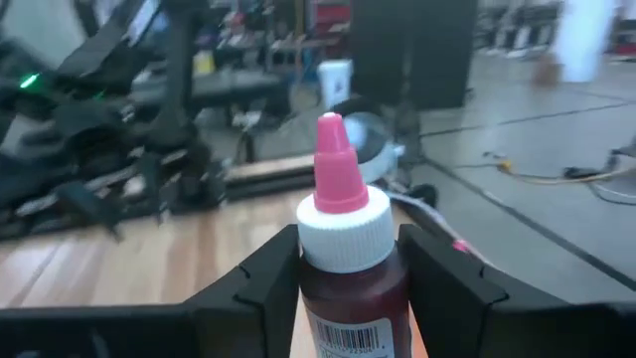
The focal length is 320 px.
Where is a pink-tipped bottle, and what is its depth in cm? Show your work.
Position in the image: (354, 273)
Edge pixels: (300, 239), (393, 234)
Size in pixels = sqrt((393 - 300)**2 + (239 - 234)**2) = 93 px
Real size ~ 2.6 cm
Distance = focal length * real size / size in pixels = 320 * 2.6 / 93 = 8.9 cm
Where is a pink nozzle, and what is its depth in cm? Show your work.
Position in the image: (341, 195)
Edge pixels: (314, 163), (357, 163)
Size in pixels = 357 - 314 = 43 px
Real size ~ 1.1 cm
Distance = focal length * real size / size in pixels = 320 * 1.1 / 43 = 8.2 cm
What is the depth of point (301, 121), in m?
4.01
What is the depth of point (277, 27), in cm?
438.6
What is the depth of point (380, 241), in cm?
8.6
